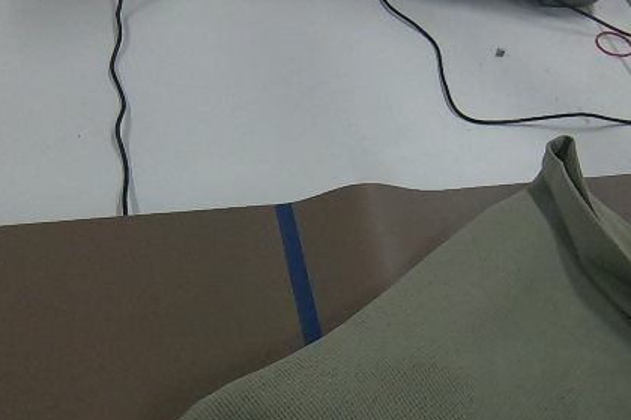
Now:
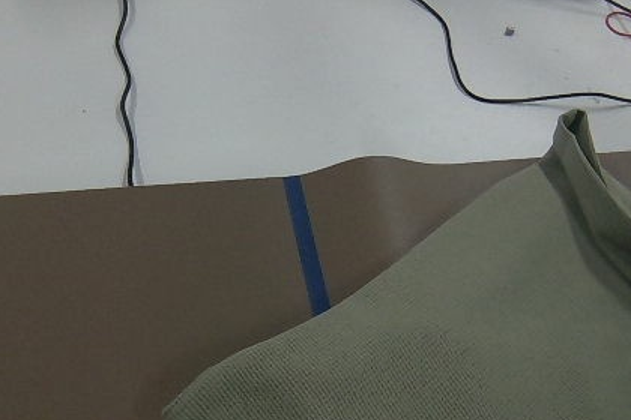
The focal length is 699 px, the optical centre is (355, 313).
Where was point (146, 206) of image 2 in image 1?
[140, 235]
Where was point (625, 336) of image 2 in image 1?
[613, 361]
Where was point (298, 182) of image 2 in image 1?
[290, 209]
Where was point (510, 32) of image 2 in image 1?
[500, 53]
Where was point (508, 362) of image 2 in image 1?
[497, 388]
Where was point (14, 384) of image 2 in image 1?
[8, 416]
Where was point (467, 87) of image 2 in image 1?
[459, 109]
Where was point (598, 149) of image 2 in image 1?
[586, 173]
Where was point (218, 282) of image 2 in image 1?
[211, 312]
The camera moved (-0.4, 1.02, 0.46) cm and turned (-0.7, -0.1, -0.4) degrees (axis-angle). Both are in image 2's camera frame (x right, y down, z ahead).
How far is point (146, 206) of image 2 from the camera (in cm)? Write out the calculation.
Match in image 1: (140, 235)
Lens distortion: small
Corrected for the turn = (140, 235) rotated by (0.7, 0.1, 0.4) degrees = (142, 225)
Shift in y = 225 - 206 = 19 px
Pixels from centre = 225 - 313 = -88 px
Depth = (focal length × move down - pixels from centre × move ahead) / shift = (699 × 1.02 - (-88) × 0.46) / 19 = (712.98 - (-40.48)) / 19 = 753.46 / 19 = 39.7 cm
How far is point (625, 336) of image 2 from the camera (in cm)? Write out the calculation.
Match in image 1: (613, 361)
Lens distortion: small
Corrected for the turn = (613, 361) rotated by (0.7, 0.1, 0.4) degrees = (614, 354)
Shift in y = 354 - 336 = 18 px
Pixels from centre = 354 - 313 = 41 px
Depth = (focal length × move down - pixels from centre × move ahead) / shift = (699 × 1.02 - 41 × 0.46) / 18 = (712.98 - 18.86) / 18 = 694.12 / 18 = 38.6 cm
